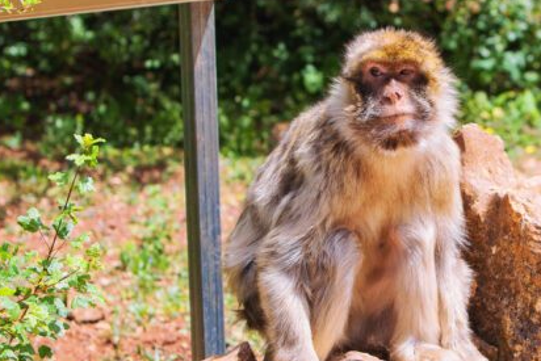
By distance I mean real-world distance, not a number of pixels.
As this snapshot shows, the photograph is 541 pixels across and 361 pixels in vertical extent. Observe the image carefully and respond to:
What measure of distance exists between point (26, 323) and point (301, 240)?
3.06 ft

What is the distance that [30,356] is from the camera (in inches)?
175

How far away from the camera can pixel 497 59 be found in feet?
30.5

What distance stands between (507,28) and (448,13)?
0.51 metres

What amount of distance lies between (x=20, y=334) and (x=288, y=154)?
3.67ft

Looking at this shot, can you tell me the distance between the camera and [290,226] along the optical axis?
4699 mm

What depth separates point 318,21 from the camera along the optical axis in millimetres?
9721

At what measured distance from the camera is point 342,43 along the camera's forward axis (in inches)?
378

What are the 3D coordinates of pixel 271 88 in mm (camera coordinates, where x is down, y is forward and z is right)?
(-619, 9689, 5)

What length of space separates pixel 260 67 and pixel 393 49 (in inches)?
210

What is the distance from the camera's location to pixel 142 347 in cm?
655

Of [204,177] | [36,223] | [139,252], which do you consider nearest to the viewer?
[36,223]

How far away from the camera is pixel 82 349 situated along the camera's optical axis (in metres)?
6.59

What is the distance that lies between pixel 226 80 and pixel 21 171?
66.7 inches

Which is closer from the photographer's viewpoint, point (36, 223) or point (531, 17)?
point (36, 223)

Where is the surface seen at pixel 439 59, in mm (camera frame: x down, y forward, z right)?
(-400, 4723, 558)

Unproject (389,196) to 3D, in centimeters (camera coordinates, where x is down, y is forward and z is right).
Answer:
(5, 467, 39)

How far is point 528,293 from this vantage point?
4654mm

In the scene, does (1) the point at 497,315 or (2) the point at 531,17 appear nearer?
(1) the point at 497,315

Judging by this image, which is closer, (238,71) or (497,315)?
(497,315)

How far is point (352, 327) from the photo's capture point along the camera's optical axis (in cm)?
496

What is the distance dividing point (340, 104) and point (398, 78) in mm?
233

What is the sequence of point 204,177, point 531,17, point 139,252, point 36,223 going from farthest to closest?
point 531,17
point 139,252
point 204,177
point 36,223
